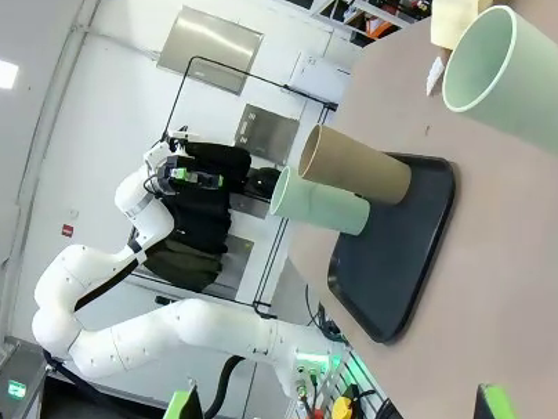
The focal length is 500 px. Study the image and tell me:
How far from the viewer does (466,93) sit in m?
0.363

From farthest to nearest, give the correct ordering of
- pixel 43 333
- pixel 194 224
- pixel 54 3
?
pixel 194 224 → pixel 54 3 → pixel 43 333

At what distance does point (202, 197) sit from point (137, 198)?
3.026 meters

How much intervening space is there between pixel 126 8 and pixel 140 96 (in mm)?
840

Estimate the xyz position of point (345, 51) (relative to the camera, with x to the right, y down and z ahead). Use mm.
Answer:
(606, -1492, 4534)

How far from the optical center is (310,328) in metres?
1.183

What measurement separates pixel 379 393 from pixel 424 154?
0.471 m

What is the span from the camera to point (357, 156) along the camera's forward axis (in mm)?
706

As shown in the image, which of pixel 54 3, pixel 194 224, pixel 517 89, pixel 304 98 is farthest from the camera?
pixel 304 98

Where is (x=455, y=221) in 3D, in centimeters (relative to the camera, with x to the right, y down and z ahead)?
(21.4, 1.3, 58.3)

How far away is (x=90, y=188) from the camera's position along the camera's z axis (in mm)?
4397

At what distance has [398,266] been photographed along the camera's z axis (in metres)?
0.688

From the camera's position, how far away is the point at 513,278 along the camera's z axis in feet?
1.459

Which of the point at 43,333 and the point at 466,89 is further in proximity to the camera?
the point at 43,333

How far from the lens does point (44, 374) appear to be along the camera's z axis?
4.519m

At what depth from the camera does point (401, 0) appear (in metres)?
3.056

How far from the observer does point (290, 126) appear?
4573 mm

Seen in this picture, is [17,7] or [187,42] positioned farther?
[187,42]

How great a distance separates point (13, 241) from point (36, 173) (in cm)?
64.7

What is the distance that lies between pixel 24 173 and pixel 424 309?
13.864 feet

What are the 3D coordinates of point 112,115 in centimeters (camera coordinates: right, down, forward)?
(-151.1, -86.6, 432.8)

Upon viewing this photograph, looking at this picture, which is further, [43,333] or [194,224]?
[194,224]

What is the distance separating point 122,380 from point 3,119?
258.8 cm
